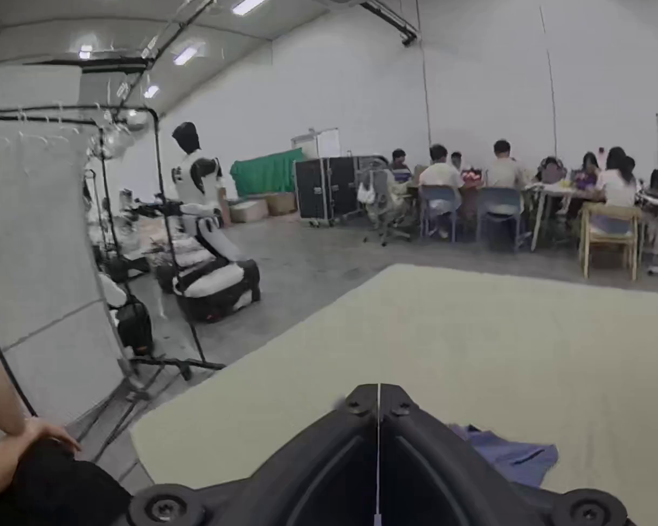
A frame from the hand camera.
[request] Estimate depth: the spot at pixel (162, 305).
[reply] roughly 2.83 meters
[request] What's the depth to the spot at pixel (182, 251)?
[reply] roughly 3.00 meters
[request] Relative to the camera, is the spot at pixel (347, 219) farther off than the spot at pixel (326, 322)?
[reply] yes
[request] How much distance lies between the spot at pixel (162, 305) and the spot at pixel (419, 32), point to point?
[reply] roughly 6.75 meters
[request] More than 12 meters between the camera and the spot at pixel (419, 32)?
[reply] no
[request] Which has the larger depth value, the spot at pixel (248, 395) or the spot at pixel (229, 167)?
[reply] the spot at pixel (229, 167)
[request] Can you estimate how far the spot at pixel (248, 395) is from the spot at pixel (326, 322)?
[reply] roughly 0.44 meters
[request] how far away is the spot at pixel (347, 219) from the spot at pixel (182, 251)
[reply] roughly 3.88 meters
